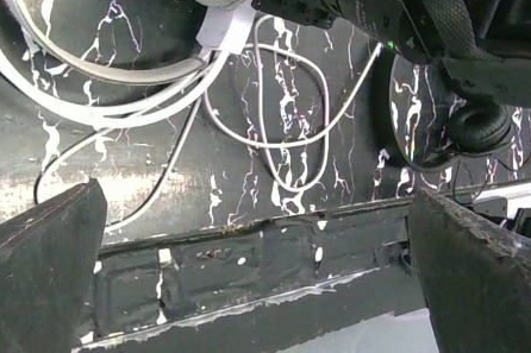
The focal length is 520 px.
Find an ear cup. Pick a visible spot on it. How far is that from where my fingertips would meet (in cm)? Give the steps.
Where the fingertips would meet: at (252, 191), depth ≈ 14.9 cm
Ear cup: at (479, 127), depth ≈ 56.8 cm
Forward = object depth − fingertip depth = 56.8 − 14.9 = 41.9 cm
Right of the fingertips ≈ 24.4 cm
Down from the fingertips ≈ -2.0 cm
Straight-line distance = √(forward² + right² + down²) = √(41.9² + 24.4² + (-2.0)²) = 48.5 cm
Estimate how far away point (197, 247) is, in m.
0.429
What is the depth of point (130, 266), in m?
0.396
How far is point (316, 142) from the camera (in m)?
0.493
